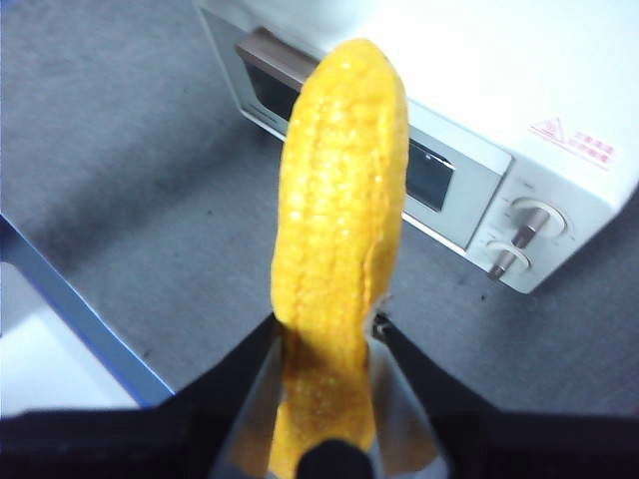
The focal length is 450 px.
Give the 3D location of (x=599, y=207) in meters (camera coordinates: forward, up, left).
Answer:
(0.256, 0.018, -0.154)

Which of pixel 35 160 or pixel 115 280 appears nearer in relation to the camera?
pixel 115 280

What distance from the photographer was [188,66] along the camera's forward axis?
0.583m

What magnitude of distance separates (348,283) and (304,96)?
4.7cm

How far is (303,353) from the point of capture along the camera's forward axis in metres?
0.118

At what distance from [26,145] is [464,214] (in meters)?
0.524

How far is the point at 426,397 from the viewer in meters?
0.085

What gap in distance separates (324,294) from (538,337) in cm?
37.1

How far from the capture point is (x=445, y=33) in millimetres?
304

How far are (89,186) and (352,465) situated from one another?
1.735 ft

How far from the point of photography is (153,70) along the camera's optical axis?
0.585m

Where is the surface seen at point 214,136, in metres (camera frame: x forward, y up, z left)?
(0.536, 0.121, 0.135)

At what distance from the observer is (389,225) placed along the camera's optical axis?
0.362 feet

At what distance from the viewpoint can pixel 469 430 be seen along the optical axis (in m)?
0.064

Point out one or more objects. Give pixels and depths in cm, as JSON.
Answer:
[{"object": "corn", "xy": [340, 231], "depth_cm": 10.7}, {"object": "oven", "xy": [559, 89], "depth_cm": 27.9}]

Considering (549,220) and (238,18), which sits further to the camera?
(238,18)

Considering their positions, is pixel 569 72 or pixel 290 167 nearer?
pixel 290 167

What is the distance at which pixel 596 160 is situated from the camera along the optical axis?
10.15 inches
